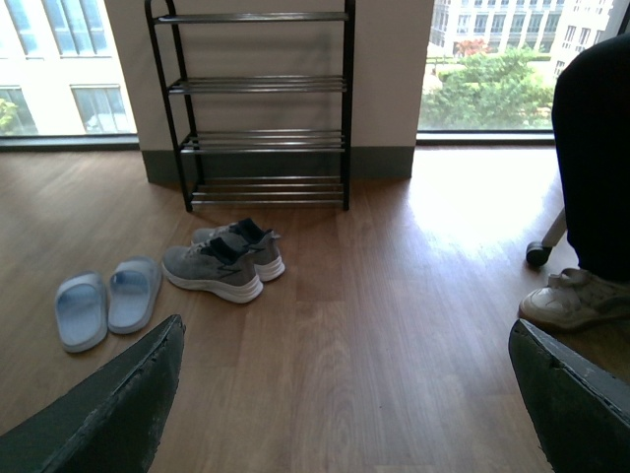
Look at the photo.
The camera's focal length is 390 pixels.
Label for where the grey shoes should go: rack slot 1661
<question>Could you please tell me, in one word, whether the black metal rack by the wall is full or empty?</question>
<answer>Empty</answer>
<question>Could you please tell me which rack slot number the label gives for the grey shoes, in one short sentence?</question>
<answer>The grey shoes should go in rack slot 1661.</answer>
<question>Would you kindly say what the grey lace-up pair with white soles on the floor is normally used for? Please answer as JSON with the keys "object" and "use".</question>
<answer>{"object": "sneakers", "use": "worn on the feet for walking or exercise"}</answer>
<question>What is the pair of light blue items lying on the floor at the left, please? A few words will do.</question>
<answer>Slide sandals</answer>
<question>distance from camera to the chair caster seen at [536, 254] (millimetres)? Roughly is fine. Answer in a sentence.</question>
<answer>I'd say 980 millimetres.</answer>
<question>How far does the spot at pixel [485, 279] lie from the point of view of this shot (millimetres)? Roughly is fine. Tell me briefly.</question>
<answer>Depth: 940 millimetres.</answer>
